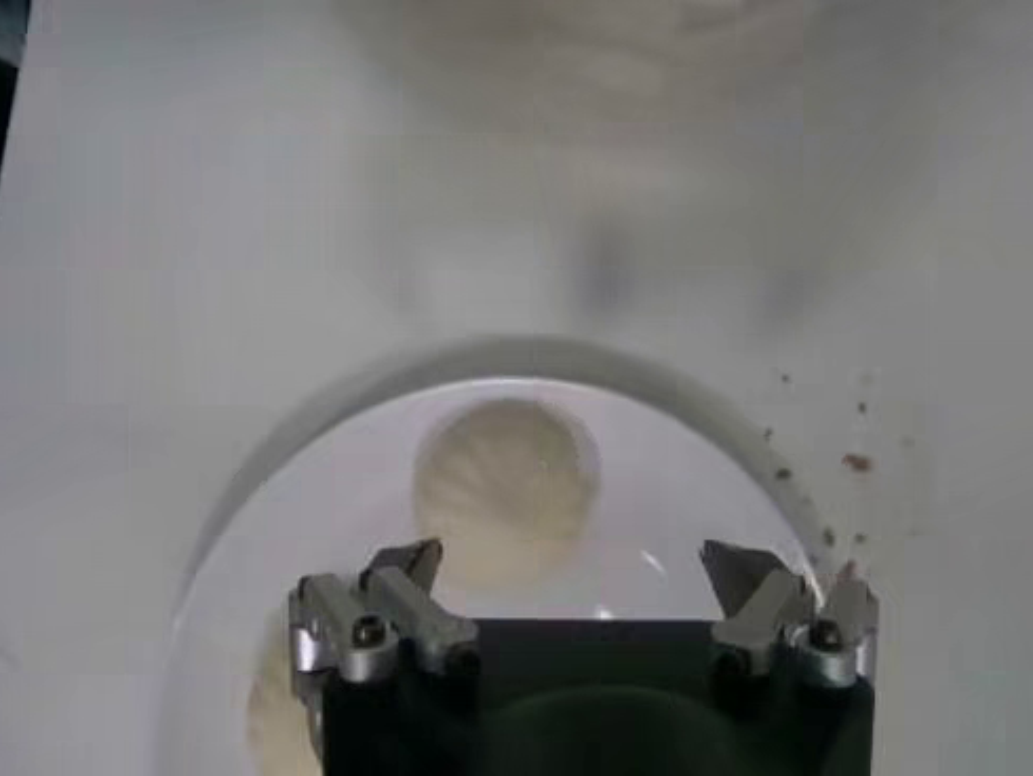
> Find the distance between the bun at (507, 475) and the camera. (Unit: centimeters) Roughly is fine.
It's roughly 33 cm from the lens.
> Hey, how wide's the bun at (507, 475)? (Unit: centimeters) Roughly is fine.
About 9 cm across.
